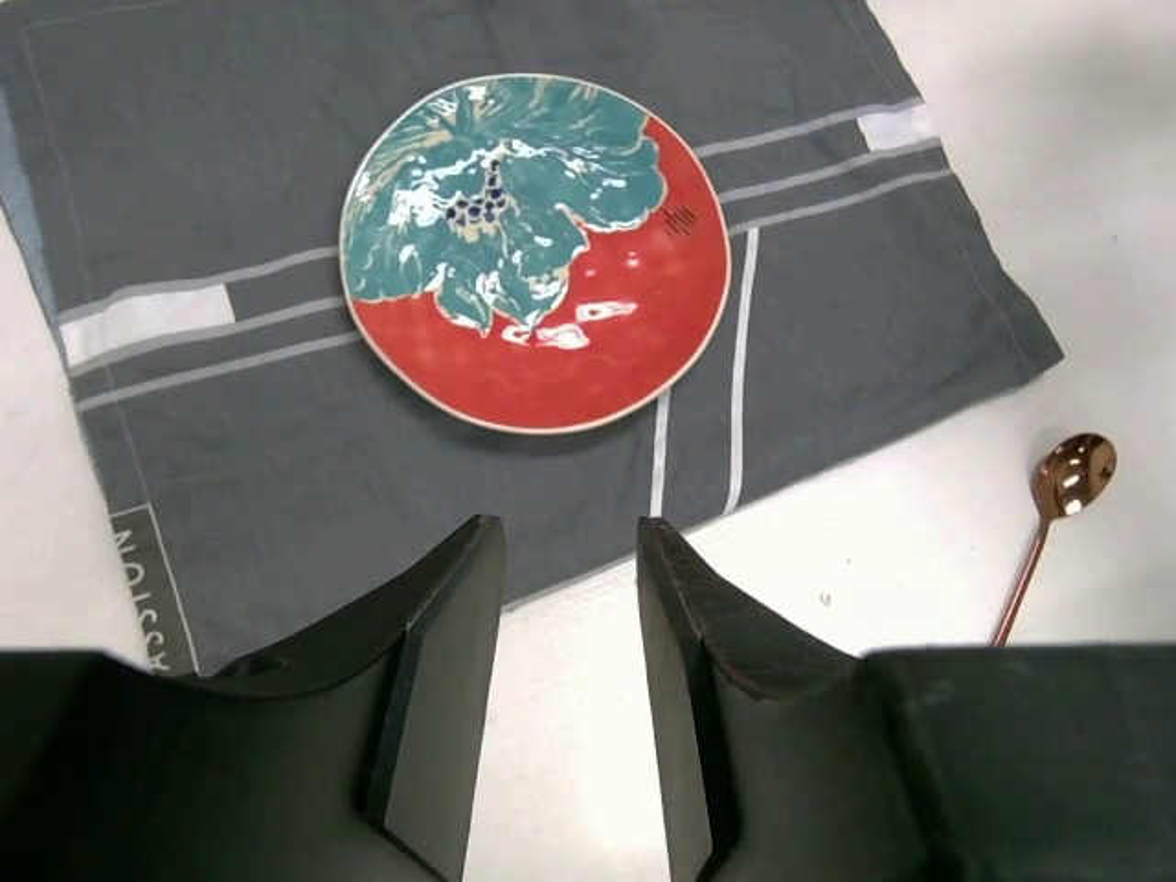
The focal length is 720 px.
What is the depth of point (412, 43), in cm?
42.1
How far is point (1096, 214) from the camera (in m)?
0.479
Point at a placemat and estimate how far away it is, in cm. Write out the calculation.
Position in the image: (186, 138)
Edges: (61, 347), (939, 145)
Size in the image = √((939 − 61)² + (347 − 145)²) = 901 px
True size ≈ 53.5 cm
Distance from the camera = focal length × true size / size in the image = 720 × 53.5 / 901 = 42.8 cm
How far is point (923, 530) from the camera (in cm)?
42.3
